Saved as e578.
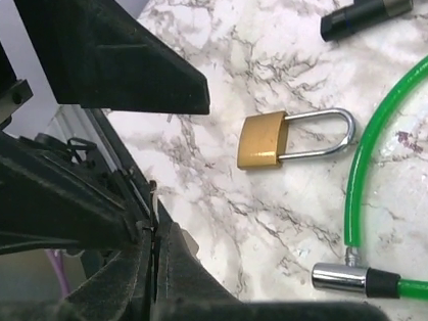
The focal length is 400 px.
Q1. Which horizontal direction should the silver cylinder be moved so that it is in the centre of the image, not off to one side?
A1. Left

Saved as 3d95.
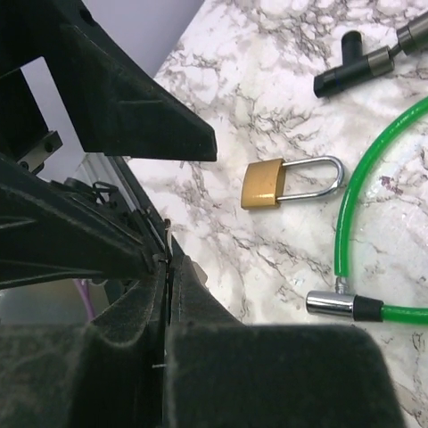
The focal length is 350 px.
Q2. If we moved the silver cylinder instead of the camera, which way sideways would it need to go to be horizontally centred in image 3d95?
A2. Left

